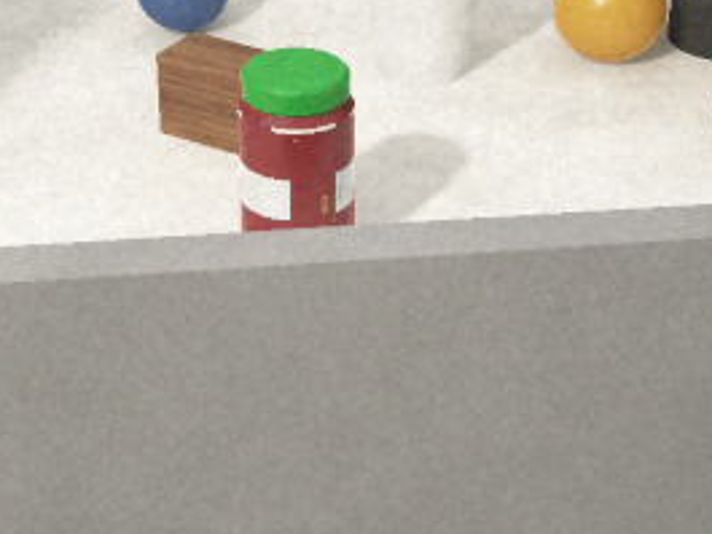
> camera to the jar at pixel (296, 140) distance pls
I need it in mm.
About 831 mm
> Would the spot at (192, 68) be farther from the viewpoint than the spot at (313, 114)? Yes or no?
Yes
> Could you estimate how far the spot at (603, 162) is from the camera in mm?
About 993 mm
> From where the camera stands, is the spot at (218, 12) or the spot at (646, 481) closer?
The spot at (646, 481)
